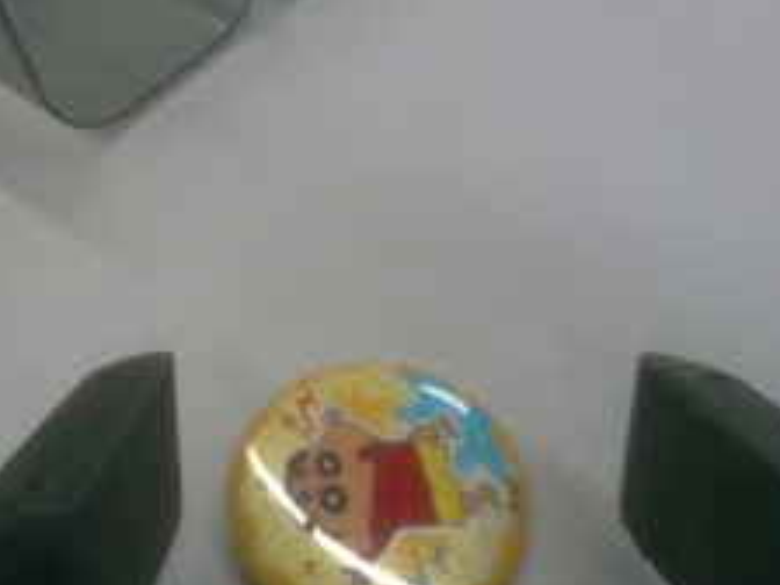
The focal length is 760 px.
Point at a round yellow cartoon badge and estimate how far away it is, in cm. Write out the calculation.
Position in the image: (377, 475)
Opposite edges: (231, 504), (524, 504)
Apparent span = 524 - 231 = 293 px
Real span: about 4.3 cm
Distance from the camera = focal length * real span / apparent span = 760 * 4.3 / 293 = 11.2 cm
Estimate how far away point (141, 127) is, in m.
0.164
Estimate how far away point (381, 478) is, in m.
0.111
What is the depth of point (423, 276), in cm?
14.0
